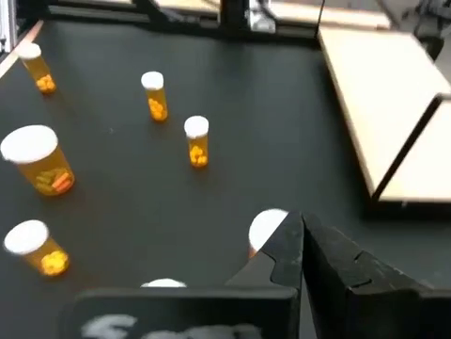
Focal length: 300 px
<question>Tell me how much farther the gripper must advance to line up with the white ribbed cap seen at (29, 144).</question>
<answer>7.4 inches</answer>
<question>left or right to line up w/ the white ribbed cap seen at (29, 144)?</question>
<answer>left</answer>
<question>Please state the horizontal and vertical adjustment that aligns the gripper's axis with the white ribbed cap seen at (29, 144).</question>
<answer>9.7 inches left, then 1.0 inches down</answer>
